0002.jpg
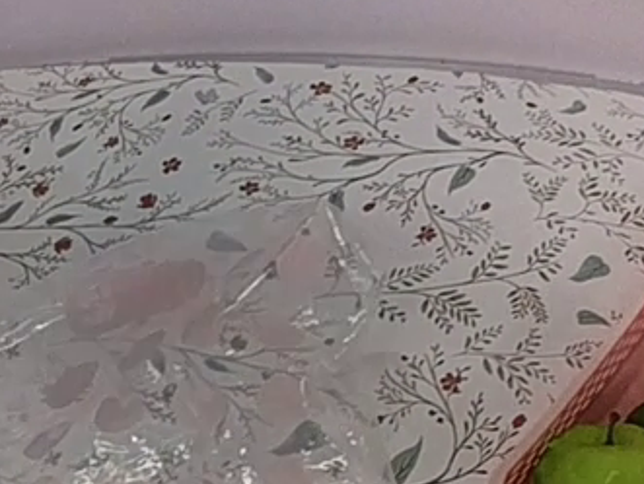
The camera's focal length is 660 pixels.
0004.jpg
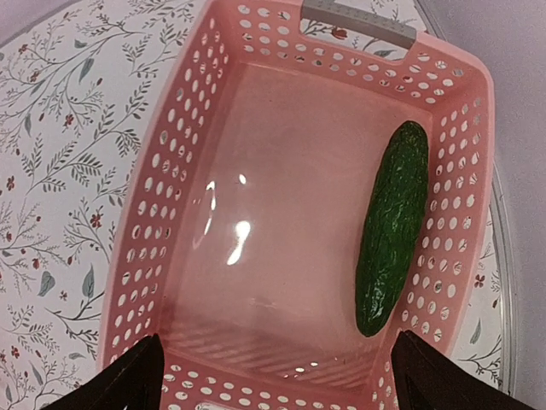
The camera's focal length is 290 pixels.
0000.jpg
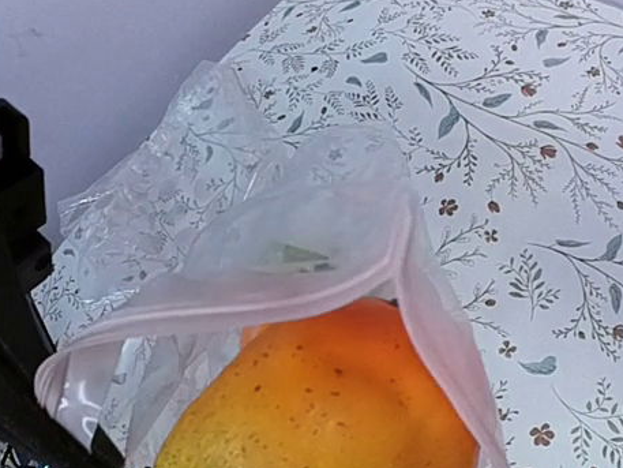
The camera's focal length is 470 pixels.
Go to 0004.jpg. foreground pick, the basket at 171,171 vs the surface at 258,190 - The basket at 171,171
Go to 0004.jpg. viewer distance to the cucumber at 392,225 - 19.1 centimetres
